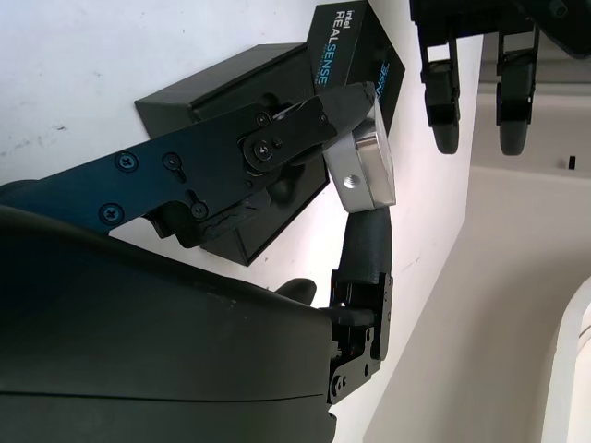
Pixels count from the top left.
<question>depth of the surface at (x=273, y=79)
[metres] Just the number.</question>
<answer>0.169</answer>
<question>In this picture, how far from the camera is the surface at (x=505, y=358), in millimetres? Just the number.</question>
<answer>758</answer>
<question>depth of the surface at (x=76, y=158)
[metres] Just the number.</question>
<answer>0.148</answer>
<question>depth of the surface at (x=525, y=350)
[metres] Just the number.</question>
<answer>0.762</answer>
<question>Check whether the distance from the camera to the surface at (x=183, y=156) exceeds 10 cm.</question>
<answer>No.</answer>
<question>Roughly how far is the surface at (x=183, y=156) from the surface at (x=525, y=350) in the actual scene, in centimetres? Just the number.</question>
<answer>89.4</answer>
